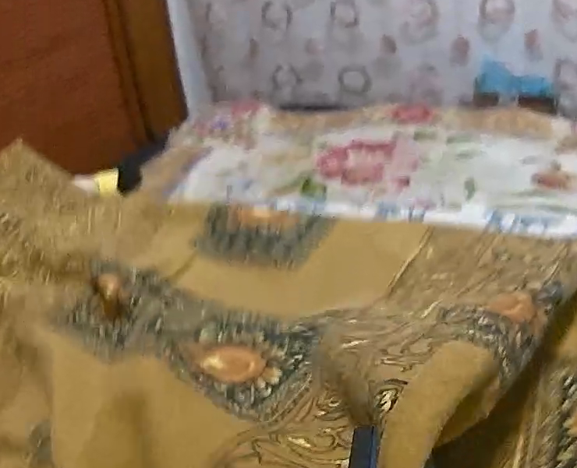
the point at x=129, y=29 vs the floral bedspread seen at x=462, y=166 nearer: the floral bedspread seen at x=462, y=166
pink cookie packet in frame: no
